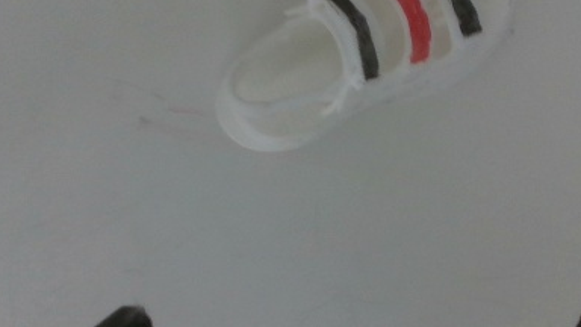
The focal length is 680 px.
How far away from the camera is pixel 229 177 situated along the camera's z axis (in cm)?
30.6

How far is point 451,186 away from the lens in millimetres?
288

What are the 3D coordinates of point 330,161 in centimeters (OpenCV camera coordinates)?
(1.7, -0.1, 29.7)

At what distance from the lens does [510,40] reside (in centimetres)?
28.8

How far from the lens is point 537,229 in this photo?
0.282 m

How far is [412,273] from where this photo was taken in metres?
0.290

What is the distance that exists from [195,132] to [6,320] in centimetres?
12.3

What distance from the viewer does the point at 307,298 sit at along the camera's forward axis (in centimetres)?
29.7

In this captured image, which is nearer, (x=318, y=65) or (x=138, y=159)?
(x=318, y=65)

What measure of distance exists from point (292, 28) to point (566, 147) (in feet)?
0.407

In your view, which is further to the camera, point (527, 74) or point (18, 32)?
point (18, 32)

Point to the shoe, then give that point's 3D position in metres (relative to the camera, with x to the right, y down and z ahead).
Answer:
(360, 40), at (0.025, -0.044, 0.246)

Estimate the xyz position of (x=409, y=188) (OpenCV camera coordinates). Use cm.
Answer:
(5.1, 1.1, 29.1)

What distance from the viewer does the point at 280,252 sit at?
30.0cm

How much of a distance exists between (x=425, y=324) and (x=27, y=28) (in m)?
0.226

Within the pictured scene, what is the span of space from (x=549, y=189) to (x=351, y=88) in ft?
0.323

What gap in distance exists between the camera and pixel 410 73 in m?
0.263
